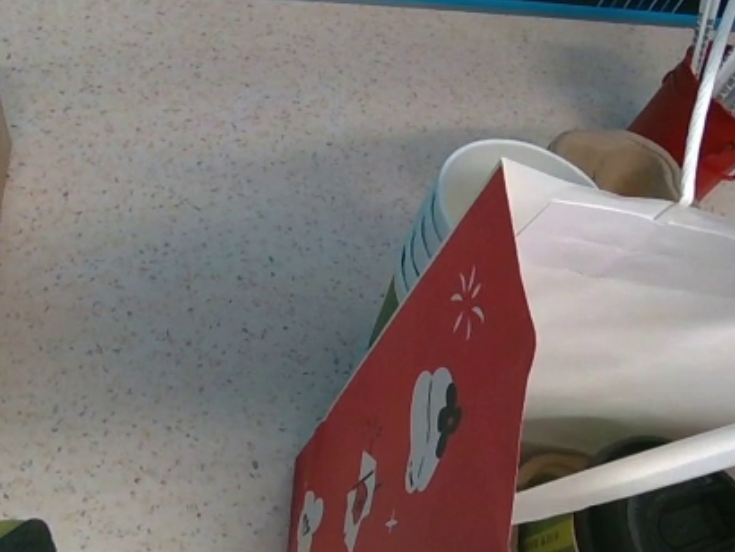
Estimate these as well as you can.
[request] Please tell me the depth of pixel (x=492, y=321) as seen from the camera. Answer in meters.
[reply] Its depth is about 0.183 meters.
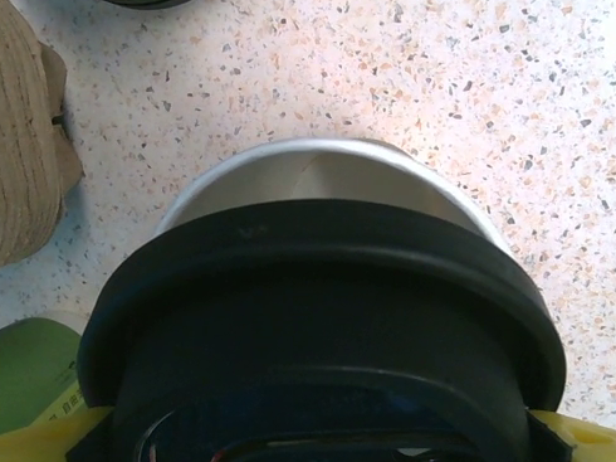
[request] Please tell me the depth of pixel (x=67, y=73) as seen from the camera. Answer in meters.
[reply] Its depth is about 0.217 meters.
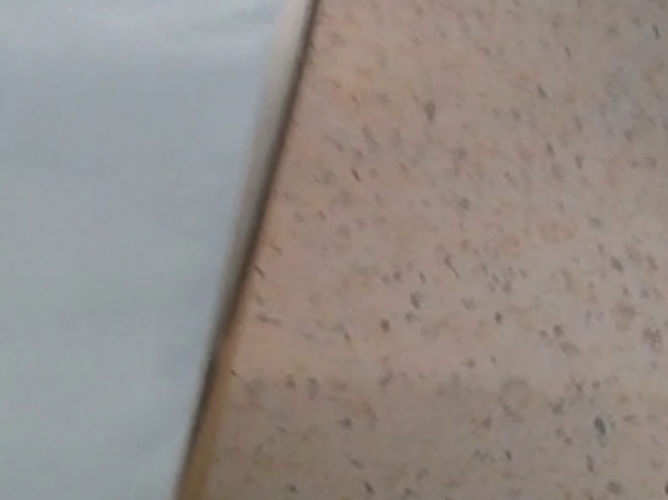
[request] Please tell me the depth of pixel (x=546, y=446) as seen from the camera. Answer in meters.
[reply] Its depth is about 0.203 meters.
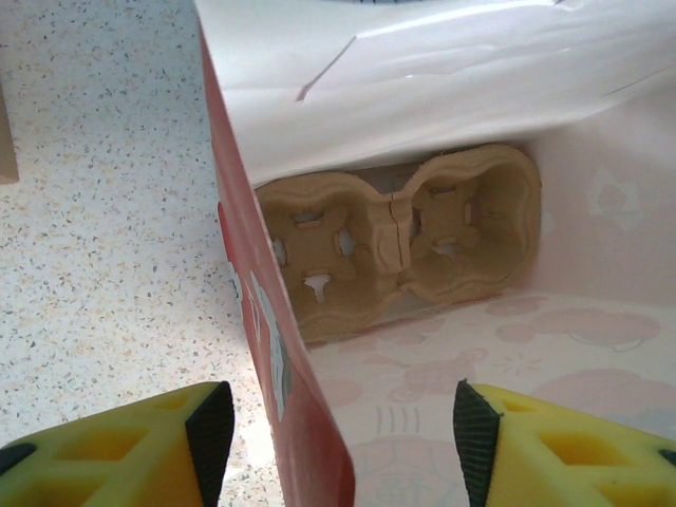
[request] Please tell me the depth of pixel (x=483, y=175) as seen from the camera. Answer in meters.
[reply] Its depth is about 0.299 meters.
